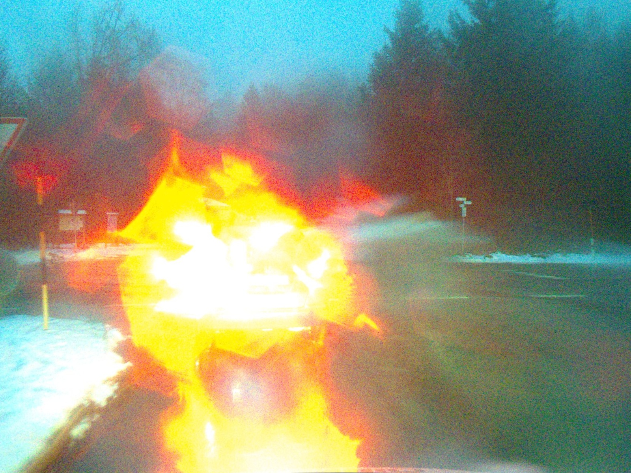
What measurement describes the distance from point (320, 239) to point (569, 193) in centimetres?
4030

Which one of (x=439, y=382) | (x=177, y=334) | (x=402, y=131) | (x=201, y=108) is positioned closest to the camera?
(x=439, y=382)

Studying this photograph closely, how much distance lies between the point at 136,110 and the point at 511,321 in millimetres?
38912

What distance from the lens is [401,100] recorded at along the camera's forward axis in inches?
1719

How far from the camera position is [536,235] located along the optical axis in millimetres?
35756

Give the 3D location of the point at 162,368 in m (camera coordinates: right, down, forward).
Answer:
(-1.66, 1.37, 7.00)

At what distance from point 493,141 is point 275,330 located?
1505 inches

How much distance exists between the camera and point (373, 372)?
6.72 m

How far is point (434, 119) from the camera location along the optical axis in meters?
45.1

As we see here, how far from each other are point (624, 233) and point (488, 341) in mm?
36650

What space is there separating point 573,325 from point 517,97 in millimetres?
35293

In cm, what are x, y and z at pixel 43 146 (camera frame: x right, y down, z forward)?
(-385, -122, 919)

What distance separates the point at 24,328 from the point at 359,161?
135 ft

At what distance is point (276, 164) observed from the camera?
7806 millimetres

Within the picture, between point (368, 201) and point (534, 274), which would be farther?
point (368, 201)

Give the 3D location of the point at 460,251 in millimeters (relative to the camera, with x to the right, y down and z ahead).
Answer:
(7371, 716, 32222)

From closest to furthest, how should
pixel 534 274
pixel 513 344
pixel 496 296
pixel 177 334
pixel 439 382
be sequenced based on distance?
pixel 439 382 < pixel 513 344 < pixel 177 334 < pixel 496 296 < pixel 534 274

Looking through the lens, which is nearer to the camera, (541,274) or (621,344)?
(621,344)

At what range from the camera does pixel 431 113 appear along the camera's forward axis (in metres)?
44.2

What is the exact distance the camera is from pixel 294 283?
25.6 ft

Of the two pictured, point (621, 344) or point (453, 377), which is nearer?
point (453, 377)

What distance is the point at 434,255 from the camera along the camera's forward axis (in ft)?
106

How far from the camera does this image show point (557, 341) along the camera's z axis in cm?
858
